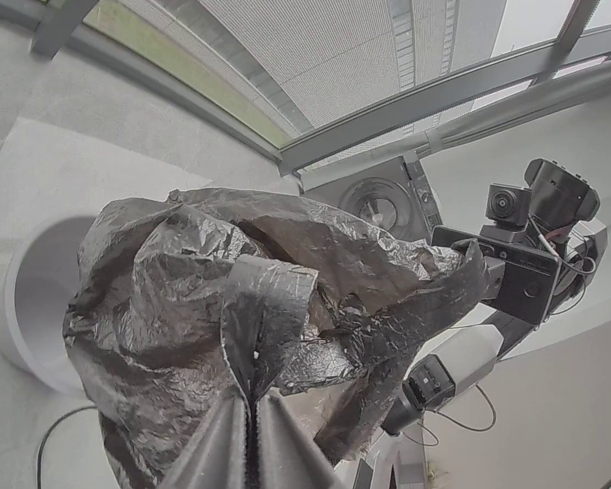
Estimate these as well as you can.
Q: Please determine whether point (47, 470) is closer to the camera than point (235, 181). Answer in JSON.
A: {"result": true}
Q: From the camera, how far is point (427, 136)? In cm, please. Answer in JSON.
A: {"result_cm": 169.9}
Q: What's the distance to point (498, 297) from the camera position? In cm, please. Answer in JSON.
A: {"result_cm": 19.3}
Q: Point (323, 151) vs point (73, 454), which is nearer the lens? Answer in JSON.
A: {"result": "point (73, 454)"}
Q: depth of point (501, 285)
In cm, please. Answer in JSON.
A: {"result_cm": 19.1}
